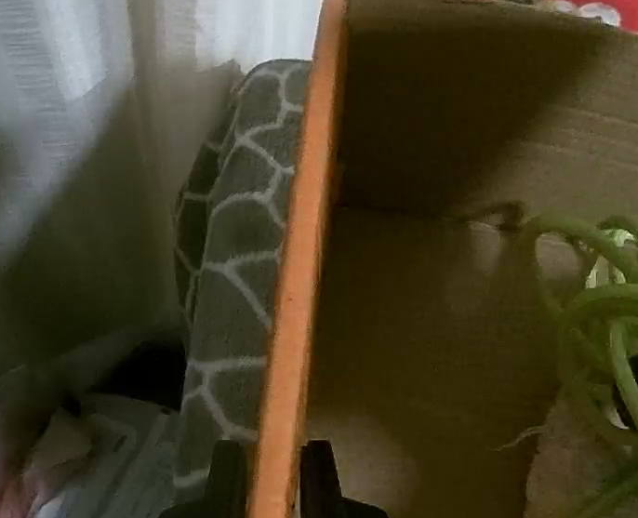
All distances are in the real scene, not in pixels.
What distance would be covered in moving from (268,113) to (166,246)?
161 mm

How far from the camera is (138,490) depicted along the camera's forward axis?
1.390ft

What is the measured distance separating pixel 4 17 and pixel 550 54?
18.7cm

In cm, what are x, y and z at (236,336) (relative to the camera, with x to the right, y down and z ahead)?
(-2.7, 2.5, 18.6)

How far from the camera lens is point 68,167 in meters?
0.260

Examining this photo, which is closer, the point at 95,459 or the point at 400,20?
the point at 400,20

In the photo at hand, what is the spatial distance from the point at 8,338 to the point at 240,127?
20.7 centimetres

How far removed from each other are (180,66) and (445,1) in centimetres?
14.0

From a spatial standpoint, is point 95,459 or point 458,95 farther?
point 95,459

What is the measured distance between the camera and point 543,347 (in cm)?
18.6

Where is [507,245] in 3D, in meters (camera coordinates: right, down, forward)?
(0.071, -0.006, 0.207)

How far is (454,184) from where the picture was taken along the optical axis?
19.7cm

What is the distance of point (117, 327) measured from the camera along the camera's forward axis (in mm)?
412

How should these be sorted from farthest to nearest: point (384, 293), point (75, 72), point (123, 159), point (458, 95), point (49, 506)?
point (49, 506) → point (123, 159) → point (75, 72) → point (384, 293) → point (458, 95)

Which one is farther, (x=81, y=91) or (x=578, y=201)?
(x=81, y=91)

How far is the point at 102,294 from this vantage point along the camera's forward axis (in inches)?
14.30

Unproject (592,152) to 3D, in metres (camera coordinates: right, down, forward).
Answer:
(0.093, -0.037, 0.177)

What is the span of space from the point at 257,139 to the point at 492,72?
0.103m

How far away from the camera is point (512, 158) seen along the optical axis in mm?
184

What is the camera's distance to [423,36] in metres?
0.146

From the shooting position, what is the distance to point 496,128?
0.174 metres

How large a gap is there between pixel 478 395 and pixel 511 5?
118mm

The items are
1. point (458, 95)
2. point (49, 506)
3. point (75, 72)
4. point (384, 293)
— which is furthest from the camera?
point (49, 506)
